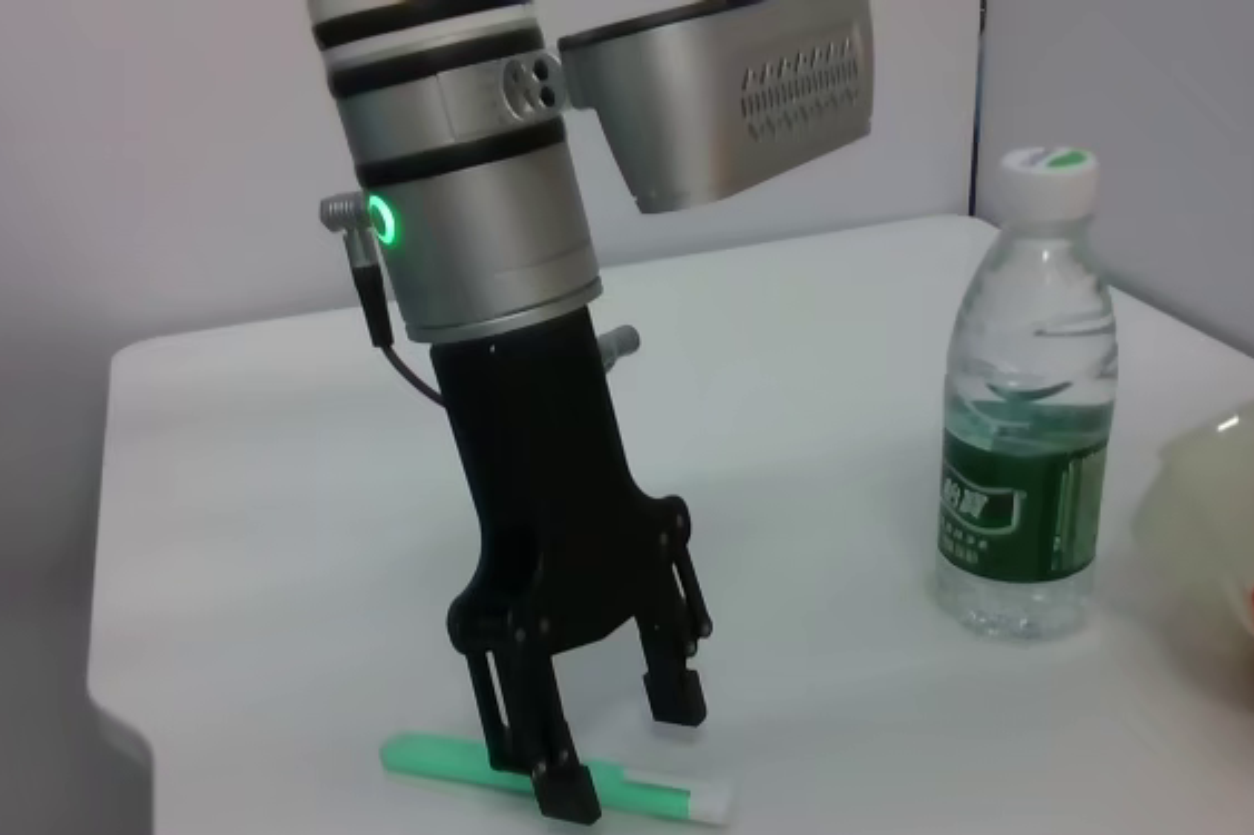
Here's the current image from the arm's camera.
physical length of the bottle: 7 in
the bottle physical width: 2 in
the bottle camera distance: 18 in
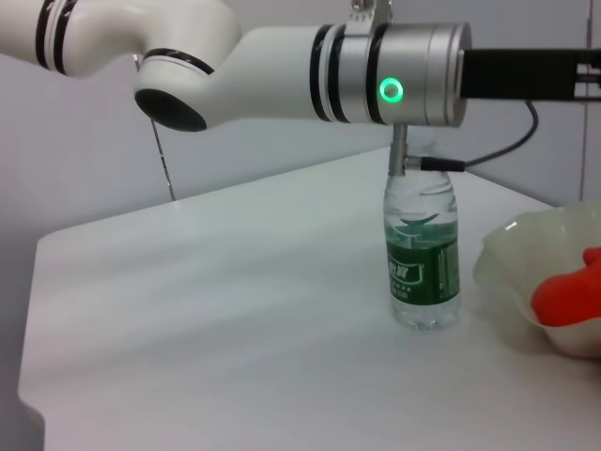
the fruit plate camera distance: 21 in
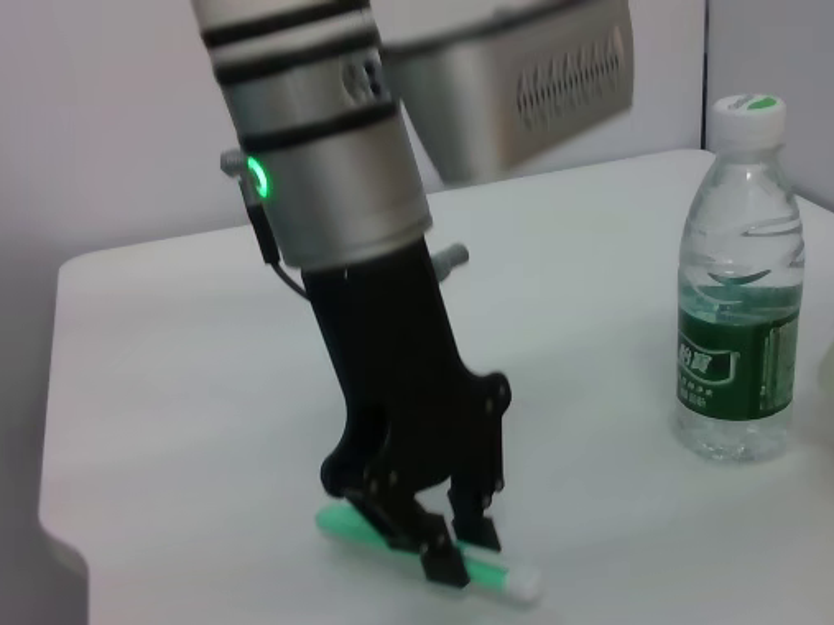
the bottle camera distance: 18 in
